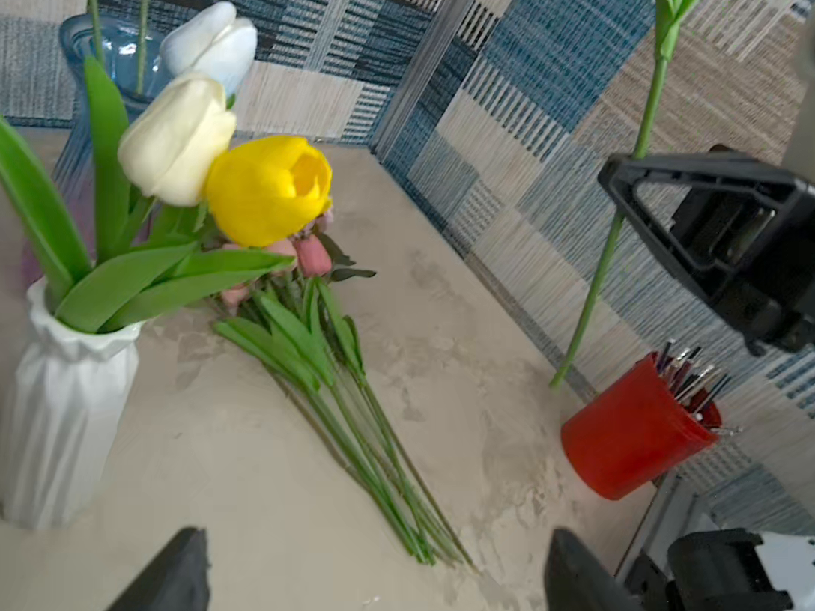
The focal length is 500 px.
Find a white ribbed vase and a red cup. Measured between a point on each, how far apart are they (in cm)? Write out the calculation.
White ribbed vase: pixel (67, 397), depth ~ 24.5 cm
Red cup: pixel (631, 434), depth ~ 58.7 cm
Gap in the image plane ~ 46.2 cm
Depth gap = 58.7 - 24.5 = 34.2 cm
Distance = sqrt(gap in the image plane**2 + depth gap**2) = sqrt(46.2**2 + 34.2**2) = 57.5 cm
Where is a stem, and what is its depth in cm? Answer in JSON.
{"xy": [566, 362], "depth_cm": 45.8}
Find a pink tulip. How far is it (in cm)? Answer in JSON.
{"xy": [317, 262], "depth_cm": 53.5}
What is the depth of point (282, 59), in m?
0.766
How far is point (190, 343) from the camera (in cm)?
47.8
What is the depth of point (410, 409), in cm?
56.1
